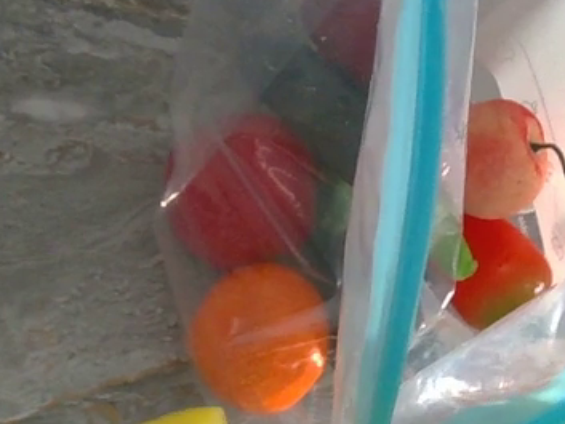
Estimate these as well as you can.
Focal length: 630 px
What depth does the camera see the surface at (x=64, y=263) at? 29.4 cm
Kindly provide the distance between the surface at (x=300, y=216) and the surface at (x=252, y=349). 6.4 cm
Compared to the surface at (x=252, y=349), how much farther from the lens is the surface at (x=58, y=45)? 6.8 cm
How long would a straight line from the surface at (x=64, y=263) to the surface at (x=119, y=140) be? 6.8 cm
I need to know if the surface at (x=280, y=261) is closer than 50 cm to the camera. Return a boolean. true
Tell me how far it is between the surface at (x=280, y=261) and the surface at (x=79, y=237). 9.5 cm
